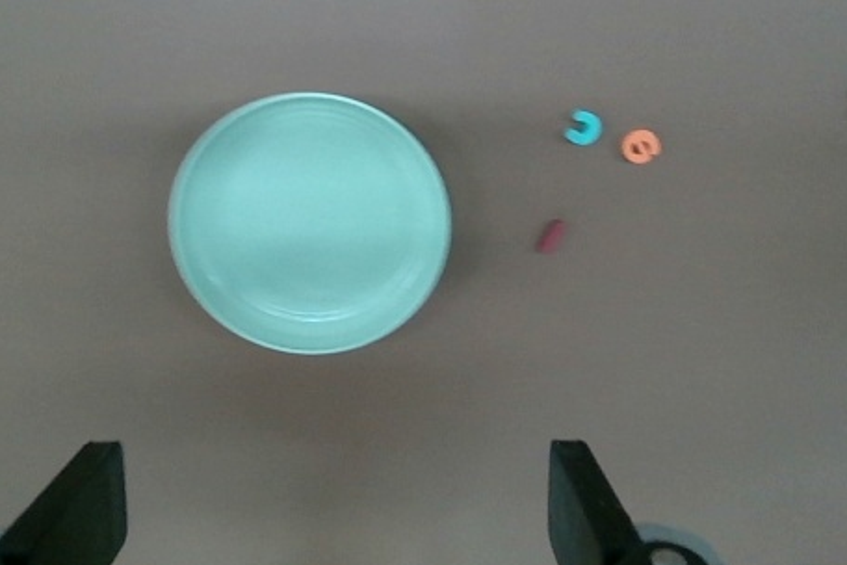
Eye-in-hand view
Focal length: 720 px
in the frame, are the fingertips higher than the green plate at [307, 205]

no

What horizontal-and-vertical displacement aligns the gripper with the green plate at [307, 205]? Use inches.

1.9 inches left, 0.6 inches up

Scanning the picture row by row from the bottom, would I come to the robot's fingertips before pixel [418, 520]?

no

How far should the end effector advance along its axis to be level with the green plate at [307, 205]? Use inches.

14.6 inches

